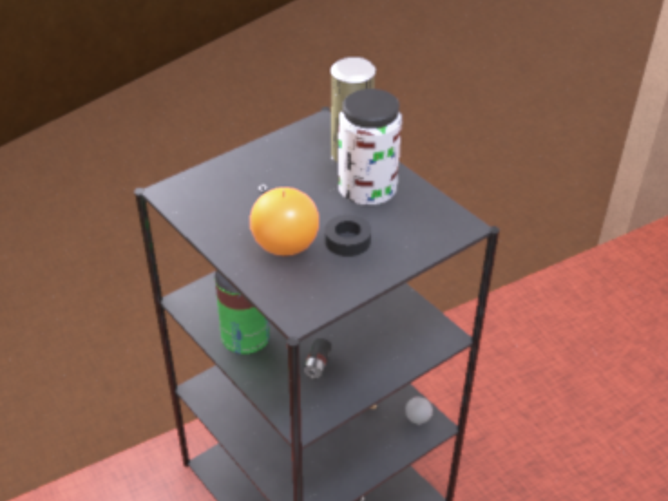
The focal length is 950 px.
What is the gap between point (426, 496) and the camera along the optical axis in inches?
61.31

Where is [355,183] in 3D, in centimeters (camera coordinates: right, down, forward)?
(2.6, -8.1, 116.8)

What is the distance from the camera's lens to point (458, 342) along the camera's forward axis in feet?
4.218

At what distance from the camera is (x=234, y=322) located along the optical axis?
48.14 inches

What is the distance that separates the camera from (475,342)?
50.55 inches

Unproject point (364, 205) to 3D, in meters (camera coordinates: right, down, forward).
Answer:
(0.038, -0.056, 1.194)

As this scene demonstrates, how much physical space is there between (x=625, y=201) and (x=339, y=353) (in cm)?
148.7

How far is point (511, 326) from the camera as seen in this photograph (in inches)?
73.29

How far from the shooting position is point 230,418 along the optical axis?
142.9cm

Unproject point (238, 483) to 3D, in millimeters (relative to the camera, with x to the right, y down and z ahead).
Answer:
(-162, 393, 1571)

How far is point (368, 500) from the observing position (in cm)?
155.0

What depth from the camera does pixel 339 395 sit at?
1.215 metres

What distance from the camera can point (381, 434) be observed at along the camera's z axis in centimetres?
140.9
